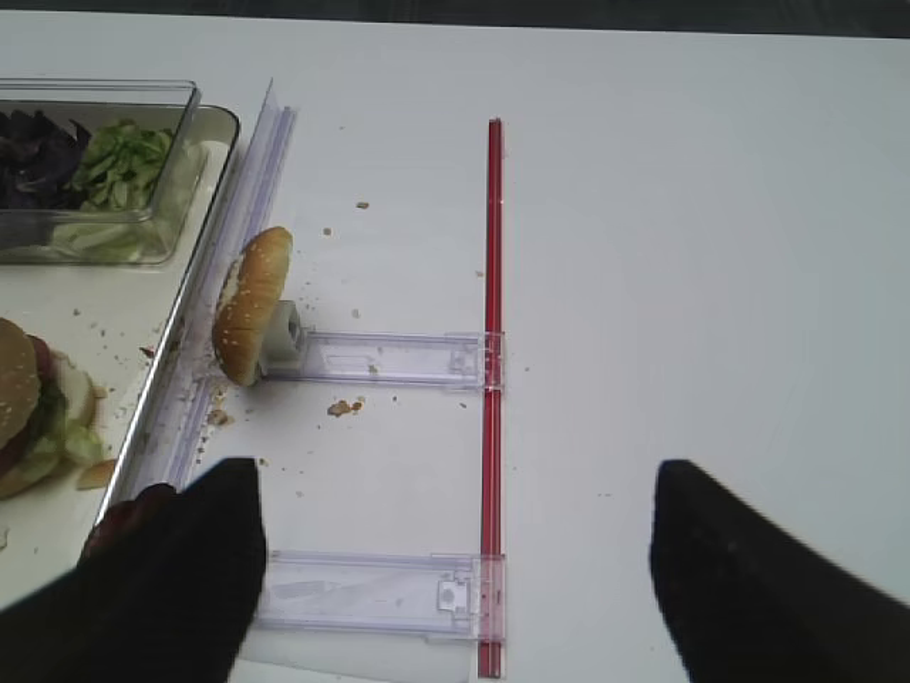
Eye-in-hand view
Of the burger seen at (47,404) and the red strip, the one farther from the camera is the burger.
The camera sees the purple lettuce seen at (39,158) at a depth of 467 millimetres.
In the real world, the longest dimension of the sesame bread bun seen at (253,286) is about 78 millimetres.
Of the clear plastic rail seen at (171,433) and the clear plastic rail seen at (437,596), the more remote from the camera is the clear plastic rail seen at (171,433).
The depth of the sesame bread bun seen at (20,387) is 336 millimetres.
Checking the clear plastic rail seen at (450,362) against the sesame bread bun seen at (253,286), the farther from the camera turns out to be the clear plastic rail.
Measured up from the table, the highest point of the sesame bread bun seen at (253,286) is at 86 millimetres.
